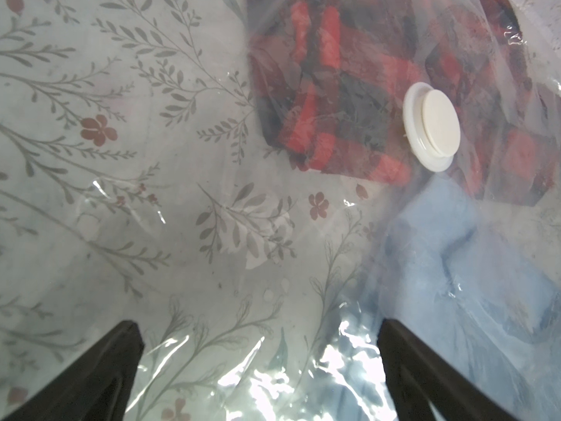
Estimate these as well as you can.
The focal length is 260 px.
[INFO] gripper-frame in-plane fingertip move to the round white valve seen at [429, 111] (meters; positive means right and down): 0.108, -0.053
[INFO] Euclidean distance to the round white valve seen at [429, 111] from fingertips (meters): 0.164
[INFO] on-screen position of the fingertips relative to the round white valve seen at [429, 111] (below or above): below
